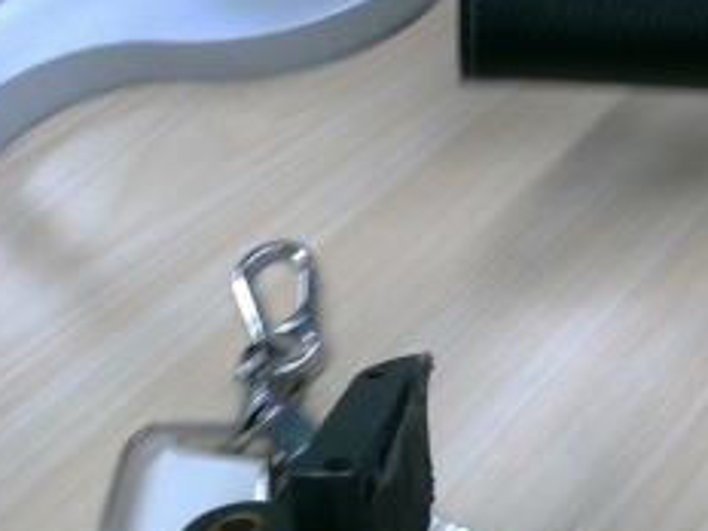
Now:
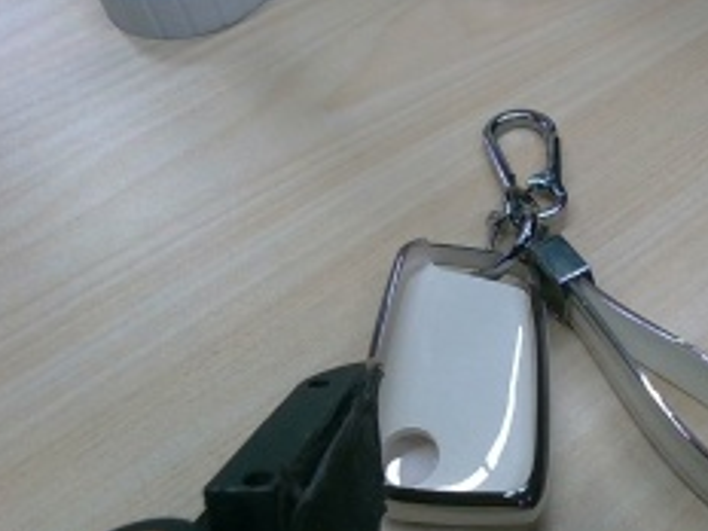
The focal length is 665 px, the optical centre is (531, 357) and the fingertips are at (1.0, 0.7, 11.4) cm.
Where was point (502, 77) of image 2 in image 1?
[262, 201]
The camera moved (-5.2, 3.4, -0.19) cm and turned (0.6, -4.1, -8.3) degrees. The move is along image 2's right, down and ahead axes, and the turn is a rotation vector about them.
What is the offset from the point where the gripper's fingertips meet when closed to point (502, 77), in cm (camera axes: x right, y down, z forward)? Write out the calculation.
Match in image 1: (262, 201)
Lens distortion: small
With the camera's turn undone = (262, 201) rotated by (-0.6, 4.1, 8.3) degrees = (340, 179)
Parallax in x = 340 - 502 = -162 px
Pixels from centre = 340 - 531 = -191 px
Depth = (focal length * move right - pixels from centre * move ahead) / parallax = (665 * (-5.2) - (-191) * (-0.19)) / (-162) = (-3458 - 36.29) / (-162) = -3494.29 / (-162) = 21.6 cm
Right of the camera = (x - centre x) * depth / focal length = (502 - 531) * 21.6 / 665 = -0.9 cm
Down from the camera = (y - centre y) * depth / focal length = (77 - 357) * 21.6 / 665 = -9.1 cm
Offset = (right, down, depth) - fingertips = (-0.9, -9.1, 21.6) - (1.0, 0.7, 11.4) = (-1.9, -9.8, 10.2) cm
Between the fingers? no
